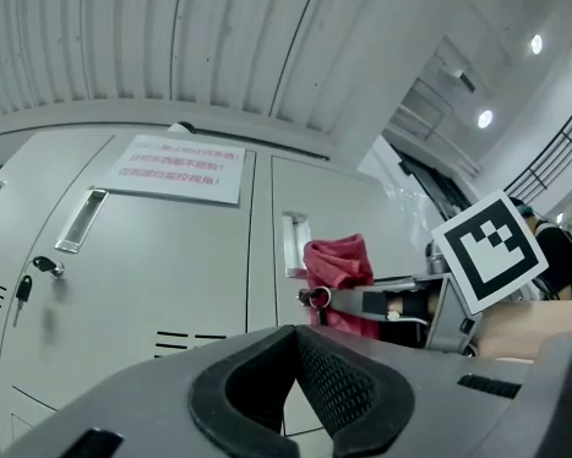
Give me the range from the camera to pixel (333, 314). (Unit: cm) The depth is 18.1 centimeters.
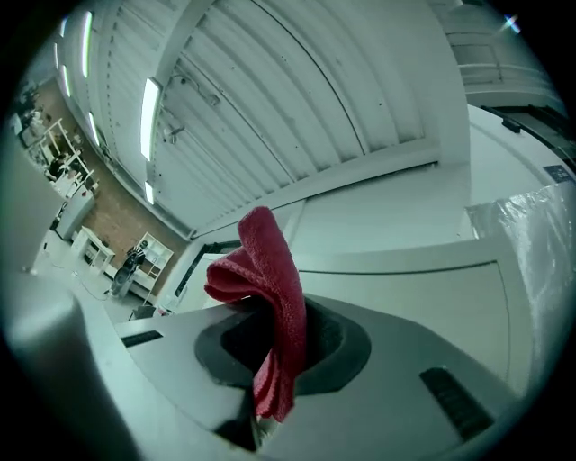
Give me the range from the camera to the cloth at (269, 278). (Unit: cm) The depth is 7.4 centimeters.
